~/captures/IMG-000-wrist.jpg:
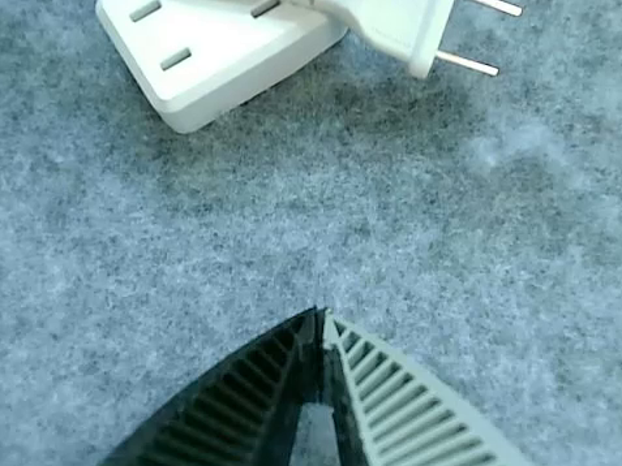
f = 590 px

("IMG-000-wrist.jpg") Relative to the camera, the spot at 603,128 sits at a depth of 129mm.
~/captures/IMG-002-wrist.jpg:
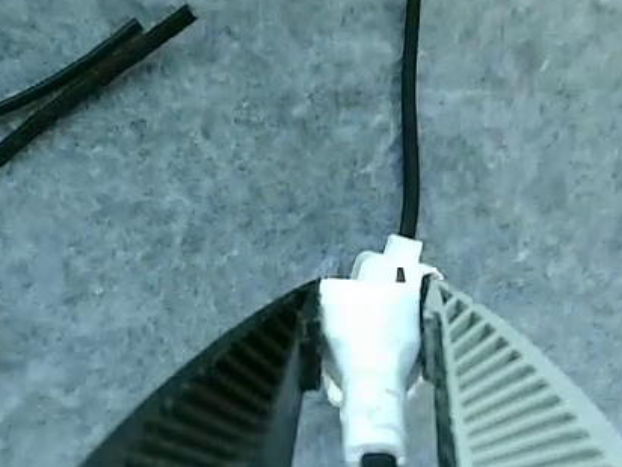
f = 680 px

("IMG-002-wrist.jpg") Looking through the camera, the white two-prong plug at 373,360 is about 126mm away.
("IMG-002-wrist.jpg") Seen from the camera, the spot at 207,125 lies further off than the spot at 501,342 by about 115mm.
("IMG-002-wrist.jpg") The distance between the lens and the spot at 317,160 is 227mm.
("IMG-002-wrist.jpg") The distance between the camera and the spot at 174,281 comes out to 231mm.
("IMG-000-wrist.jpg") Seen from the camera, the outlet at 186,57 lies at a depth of 125mm.
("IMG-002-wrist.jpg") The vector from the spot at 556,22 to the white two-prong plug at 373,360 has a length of 154mm.
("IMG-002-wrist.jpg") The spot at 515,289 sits 235mm from the camera.
